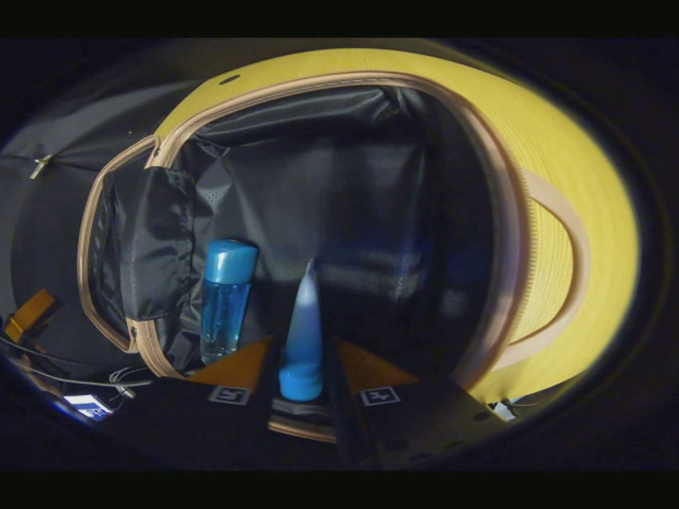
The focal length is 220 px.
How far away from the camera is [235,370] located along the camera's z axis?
0.282 ft

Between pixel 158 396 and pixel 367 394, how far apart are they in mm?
90

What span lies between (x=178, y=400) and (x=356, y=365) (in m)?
0.094

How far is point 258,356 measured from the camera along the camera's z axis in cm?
10.7

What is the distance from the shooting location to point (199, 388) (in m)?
0.057

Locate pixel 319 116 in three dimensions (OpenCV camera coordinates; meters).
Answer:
(-0.008, -0.138, 0.146)

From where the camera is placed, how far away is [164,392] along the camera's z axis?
0.044 m

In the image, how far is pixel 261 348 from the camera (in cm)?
11.8

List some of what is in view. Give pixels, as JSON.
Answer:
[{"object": "tube", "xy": [303, 339]}, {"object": "bottle", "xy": [222, 305]}]

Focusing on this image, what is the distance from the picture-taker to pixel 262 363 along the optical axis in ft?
0.328

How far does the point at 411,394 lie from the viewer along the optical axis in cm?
6.8

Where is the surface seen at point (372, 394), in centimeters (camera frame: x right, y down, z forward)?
(1.8, 6.6, 7.1)

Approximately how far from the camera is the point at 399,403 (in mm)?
62
